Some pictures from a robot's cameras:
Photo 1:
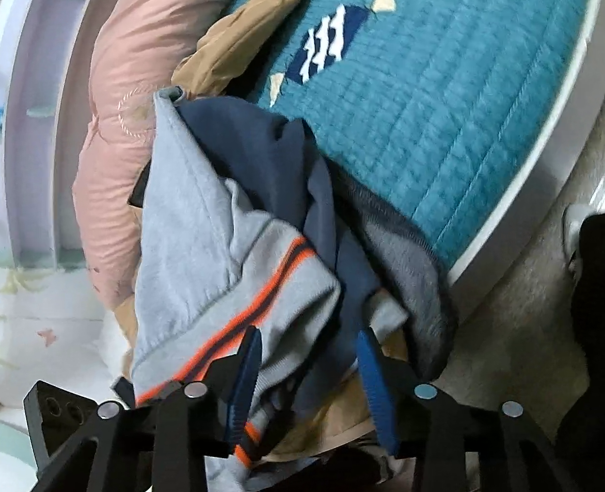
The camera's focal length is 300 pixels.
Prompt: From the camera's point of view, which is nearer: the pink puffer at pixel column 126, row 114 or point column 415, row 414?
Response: point column 415, row 414

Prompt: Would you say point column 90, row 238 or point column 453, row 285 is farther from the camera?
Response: point column 90, row 238

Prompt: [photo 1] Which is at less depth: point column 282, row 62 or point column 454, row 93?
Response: point column 454, row 93

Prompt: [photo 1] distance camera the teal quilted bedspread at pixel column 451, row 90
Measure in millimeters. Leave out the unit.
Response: 131

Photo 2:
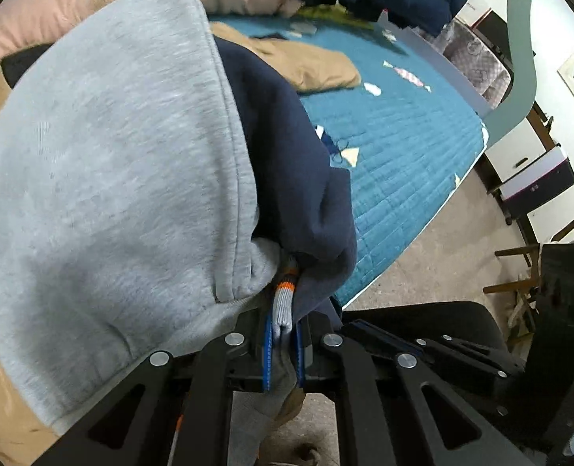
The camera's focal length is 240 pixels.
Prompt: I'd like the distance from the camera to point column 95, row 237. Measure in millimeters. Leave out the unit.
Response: 74

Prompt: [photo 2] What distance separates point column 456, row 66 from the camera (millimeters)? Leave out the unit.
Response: 610

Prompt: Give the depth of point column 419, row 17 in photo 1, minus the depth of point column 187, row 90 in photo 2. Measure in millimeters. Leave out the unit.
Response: 64

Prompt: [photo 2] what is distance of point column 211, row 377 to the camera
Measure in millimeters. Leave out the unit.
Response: 61

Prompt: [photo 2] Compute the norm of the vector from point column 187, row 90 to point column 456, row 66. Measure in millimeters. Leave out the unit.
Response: 1070

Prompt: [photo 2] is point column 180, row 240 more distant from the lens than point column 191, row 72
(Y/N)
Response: Y.

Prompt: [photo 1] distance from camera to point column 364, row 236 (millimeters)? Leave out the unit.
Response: 170

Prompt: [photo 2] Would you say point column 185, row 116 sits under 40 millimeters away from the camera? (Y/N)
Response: N.

